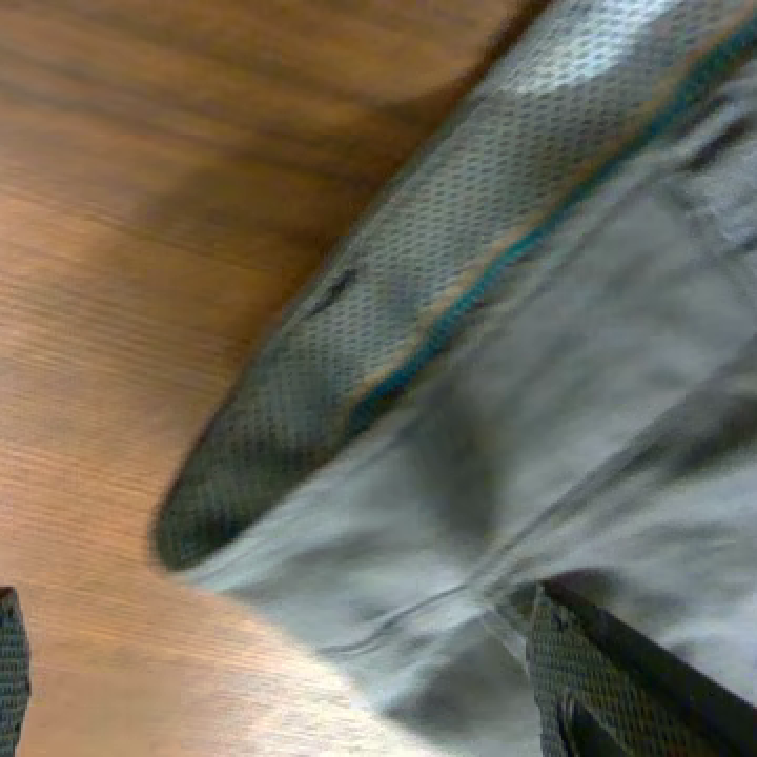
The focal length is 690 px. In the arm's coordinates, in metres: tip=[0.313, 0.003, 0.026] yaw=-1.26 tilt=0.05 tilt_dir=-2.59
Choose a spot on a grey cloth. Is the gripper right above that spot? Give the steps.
Grey cloth: at (657, 434)
Where the gripper would land: (278, 459)
Offset right in the image ~ 0.071 m
Offset up in the image ~ 0.006 m
Image right, in the arm's axes = (cos(yaw), sin(yaw)) = (cos(-1.26), sin(-1.26)) = (0.306, -0.952)
Image up, in the arm's axes = (-sin(yaw), cos(yaw)) = (0.952, 0.306)
Move = offset right * image right + offset up * image up = 0.071 * (0.306, -0.952) + 0.006 * (0.952, 0.306) = (0.027, -0.066) m
New position = tip + move = (0.313, 0.003) + (0.027, -0.066) = (0.340, -0.063) m
Length of the move = sqrt(0.027**2 + (-0.066)**2) = 0.071 m
Lined up (within 0.02 m)? 0.071 >= 0.02, so no
